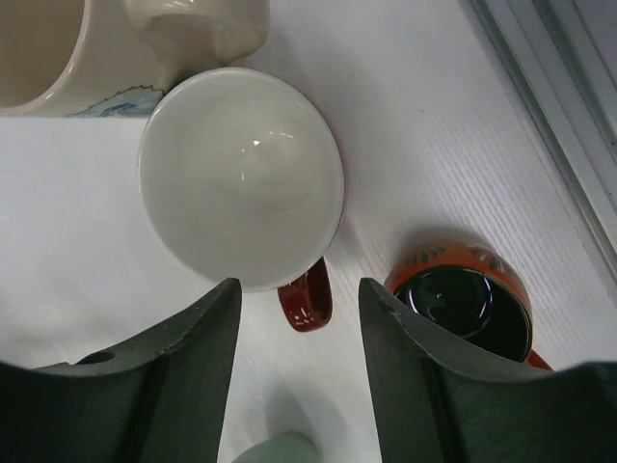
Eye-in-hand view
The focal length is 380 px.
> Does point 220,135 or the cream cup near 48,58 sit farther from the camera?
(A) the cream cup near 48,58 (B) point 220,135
B
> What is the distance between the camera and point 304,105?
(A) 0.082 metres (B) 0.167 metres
B
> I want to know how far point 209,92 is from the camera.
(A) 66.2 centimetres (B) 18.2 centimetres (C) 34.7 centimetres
B
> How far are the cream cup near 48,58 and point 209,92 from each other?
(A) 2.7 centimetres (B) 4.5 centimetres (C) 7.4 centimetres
C
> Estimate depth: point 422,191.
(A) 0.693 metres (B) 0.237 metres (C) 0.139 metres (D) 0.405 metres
B
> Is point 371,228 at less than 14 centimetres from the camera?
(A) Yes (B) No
B
